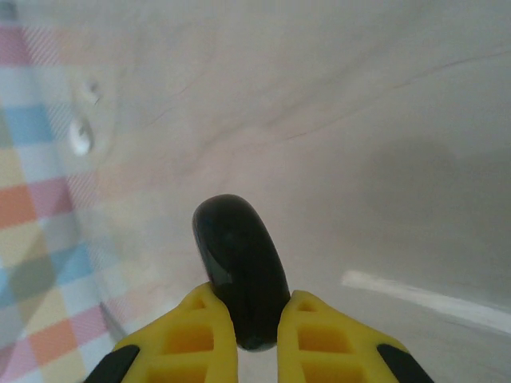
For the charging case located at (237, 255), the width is 2.1 cm.
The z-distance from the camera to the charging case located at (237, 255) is 8.1 cm.
